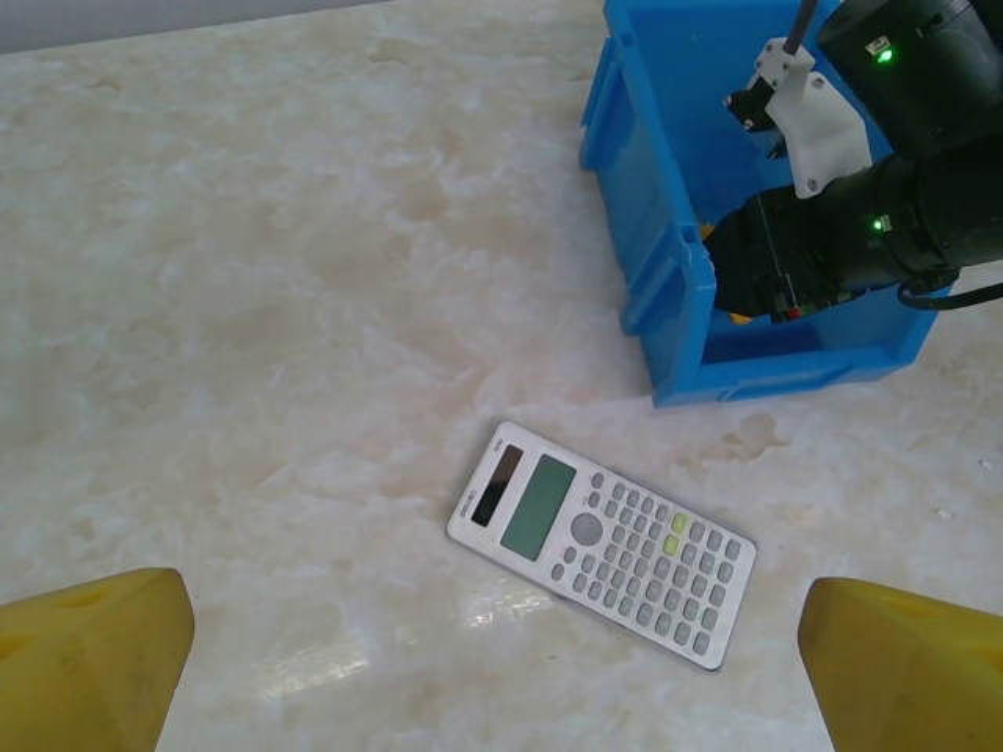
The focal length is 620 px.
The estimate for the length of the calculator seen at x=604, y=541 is 0.17 meters.
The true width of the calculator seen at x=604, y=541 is 0.08 meters.
